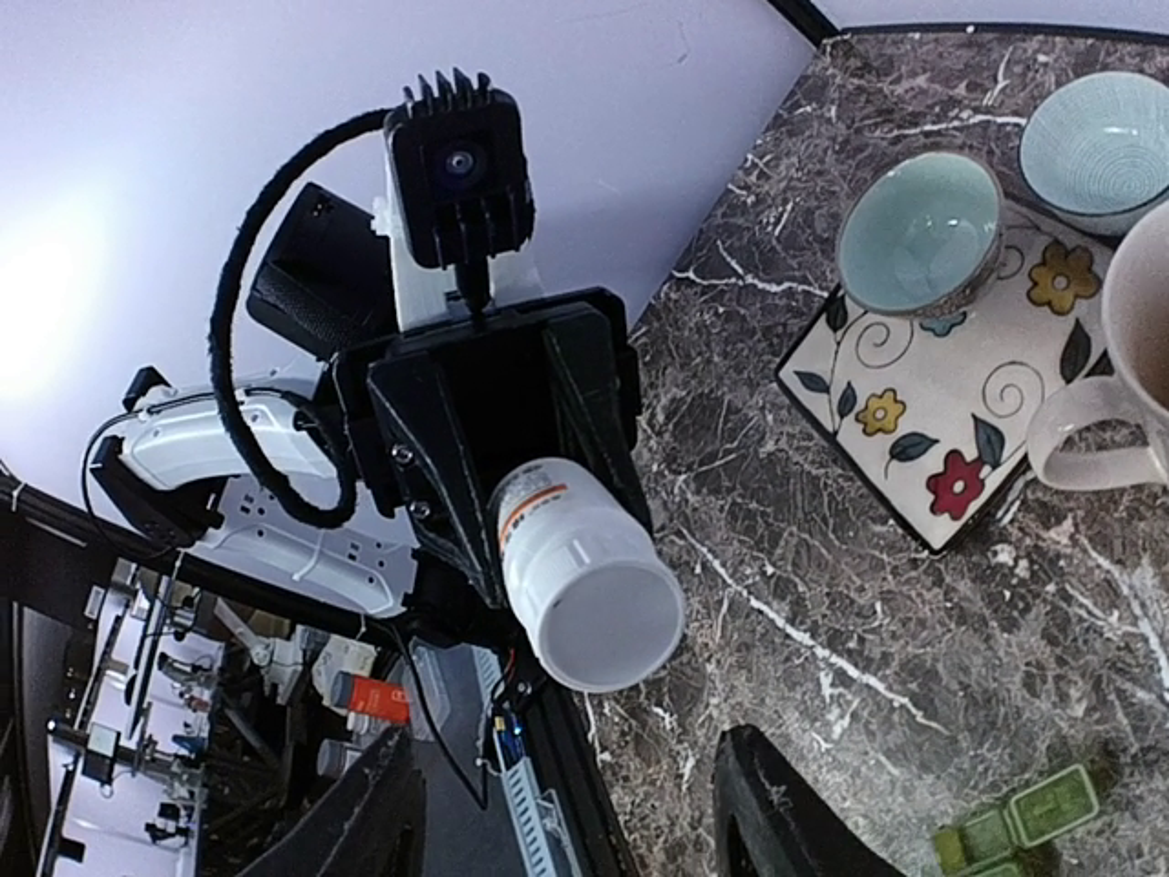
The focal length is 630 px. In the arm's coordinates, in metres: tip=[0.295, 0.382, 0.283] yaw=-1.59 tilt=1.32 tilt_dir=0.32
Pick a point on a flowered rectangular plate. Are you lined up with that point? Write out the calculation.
Flowered rectangular plate: pixel (926, 402)
Going straight down, the gripper lands at: (1016, 767)
Offset right in the picture ≈ 0.022 m (measured in the arm's xy plane; from this camera angle, the point appears left of the landing spot)
Offset up in the picture ≈ 0.216 m
Picture right, in the arm's axes = (cos(yaw), sin(yaw)) = (cos(-1.59), sin(-1.59)) = (-0.019, -1.000)
Picture up, in the arm's axes = (-sin(yaw), cos(yaw)) = (1.000, -0.019)
Move = offset right × picture right + offset up × picture up = 0.022 × (-0.019, -1.000) + 0.216 × (1.000, -0.019) = (0.216, -0.026) m
New position = tip + move = (0.295, 0.382) + (0.216, -0.026) = (0.511, 0.356) m
Distance to move = √(0.216² + (-0.026)²) = 0.218 m
Lined up (within 0.02 m)? 0.218 ≥ 0.02, so no
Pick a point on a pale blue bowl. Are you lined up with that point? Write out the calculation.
Pale blue bowl: pixel (919, 236)
Going straight down, the gripper lands at: (1016, 767)
Offset right in the picture ≈ 0.078 m (measured in the arm's xy plane; from this camera angle, the point appears left of the landing spot)
Offset up in the picture ≈ 0.302 m
Picture right, in the arm's axes = (cos(yaw), sin(yaw)) = (cos(-1.59), sin(-1.59)) = (-0.019, -1.000)
Picture up, in the arm's axes = (-sin(yaw), cos(yaw)) = (1.000, -0.019)
Move = offset right × picture right + offset up × picture up = 0.078 × (-0.019, -1.000) + 0.302 × (1.000, -0.019) = (0.301, -0.084) m
New position = tip + move = (0.295, 0.382) + (0.301, -0.084) = (0.596, 0.298) m
Distance to move = √(0.301² + (-0.084)²) = 0.313 m
Lined up (within 0.02 m)? 0.313 ≥ 0.02, so no
